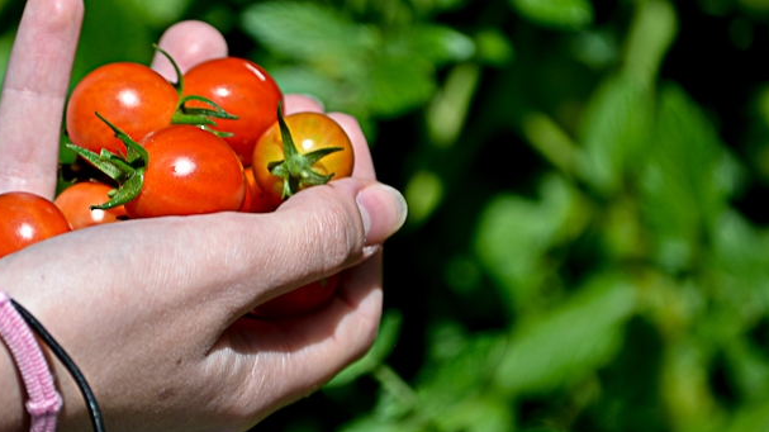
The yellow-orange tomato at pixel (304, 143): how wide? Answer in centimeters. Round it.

~3cm

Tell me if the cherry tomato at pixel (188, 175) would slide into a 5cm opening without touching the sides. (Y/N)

Y

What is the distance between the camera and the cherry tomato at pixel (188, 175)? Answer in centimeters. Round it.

~31cm

